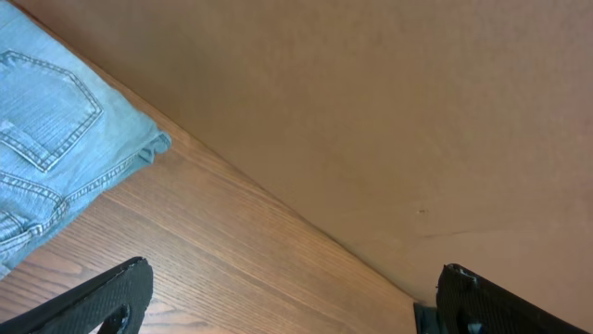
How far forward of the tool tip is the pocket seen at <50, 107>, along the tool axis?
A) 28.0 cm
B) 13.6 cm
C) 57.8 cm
A)

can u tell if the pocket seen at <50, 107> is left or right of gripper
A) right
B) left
B)

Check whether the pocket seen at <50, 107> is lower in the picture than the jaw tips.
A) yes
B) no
B)

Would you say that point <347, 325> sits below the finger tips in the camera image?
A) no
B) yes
B)

